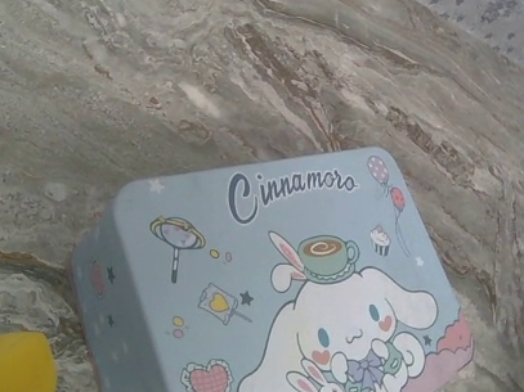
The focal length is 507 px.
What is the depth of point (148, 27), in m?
0.331
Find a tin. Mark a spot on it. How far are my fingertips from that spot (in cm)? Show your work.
Where the fingertips would meet: at (302, 361), depth ≈ 9.3 cm
Tin: at (278, 339), depth ≈ 20.2 cm
Forward = object depth - fingertip depth = 20.2 - 9.3 = 10.9 cm
Right of the fingertips ≈ -0.8 cm
Down from the fingertips ≈ 3.2 cm
Straight-line distance = sqrt(forward^2 + right^2 + down^2) = sqrt(10.9^2 + (-0.8)^2 + 3.2^2) = 11.4 cm
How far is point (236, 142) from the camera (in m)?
0.334
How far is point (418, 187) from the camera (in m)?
0.437
